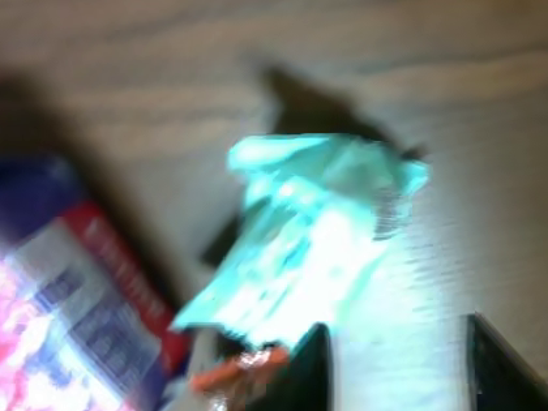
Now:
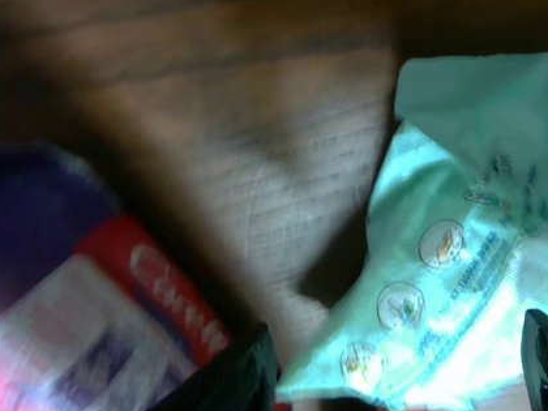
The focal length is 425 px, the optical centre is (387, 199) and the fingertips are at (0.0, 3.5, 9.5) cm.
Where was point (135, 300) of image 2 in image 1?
[89, 252]
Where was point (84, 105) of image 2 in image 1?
[71, 134]
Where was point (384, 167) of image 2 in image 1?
[248, 190]
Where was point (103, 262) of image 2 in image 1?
[73, 227]
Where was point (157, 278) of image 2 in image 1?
[106, 241]
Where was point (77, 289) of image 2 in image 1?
[56, 239]
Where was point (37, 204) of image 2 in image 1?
[37, 190]
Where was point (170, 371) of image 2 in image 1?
[105, 296]
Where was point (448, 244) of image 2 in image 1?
[278, 238]
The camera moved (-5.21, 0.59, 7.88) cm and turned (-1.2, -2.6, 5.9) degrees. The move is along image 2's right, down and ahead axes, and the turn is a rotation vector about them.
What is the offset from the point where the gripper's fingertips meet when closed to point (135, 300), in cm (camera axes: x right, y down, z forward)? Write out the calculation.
Same point in image 1: (89, 252)
Lens distortion: small
Without the rotation = (89, 252) rotated by (1.2, 2.6, -5.9) degrees = (124, 270)
Disparity in y = 270 - 300 = -30 px
Pixels from centre = 270 - 199 = 71 px
Depth = (focal length * move down - pixels from centre * move ahead) / disparity = (425 * 0.59 - 71 * 7.88) / (-30) = (250.75 - 559.48) / (-30) = -308.73 / (-30) = 10.3 cm
Right of the camera = (x - centre x) * depth / focal length = (135 - 387) * 10.3 / 425 = -6.1 cm
Down from the camera = (y - centre y) * depth / focal length = (300 - 199) * 10.3 / 425 = 2.4 cm
From the fingertips = (right, down, depth) - fingertips = (-6.1, 2.4, 10.3) - (0.0, 3.5, 9.5) = (-6.1, -1.1, 0.8) cm
If I closed now, would that point be between the fingertips? no
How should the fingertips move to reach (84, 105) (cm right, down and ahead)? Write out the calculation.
Same point in image 1: (71, 134)
Lens distortion: small
Without the rotation = (71, 134) rotated by (1.2, 2.6, -5.9) degrees = (94, 158)
Disparity in y = 158 - 105 = 53 px
Pixels from centre = 158 - 199 = -41 px
Depth = (focal length * move down - pixels from centre * move ahead) / disparity = (425 * 0.59 - (-41) * 7.88) / 53 = (250.75 - (-323.08)) / 53 = 573.83 / 53 = 10.8 cm
Right of the camera = (x - centre x) * depth / focal length = (84 - 387) * 10.8 / 425 = -7.7 cm
Down from the camera = (y - centre y) * depth / focal length = (105 - 199) * 10.8 / 425 = -2.4 cm
From the fingertips = (right, down, depth) - fingertips = (-7.7, -2.4, 10.8) - (0.0, 3.5, 9.5) = (-7.7, -5.9, 1.3) cm
If I closed now, would that point be between the fingertips? no
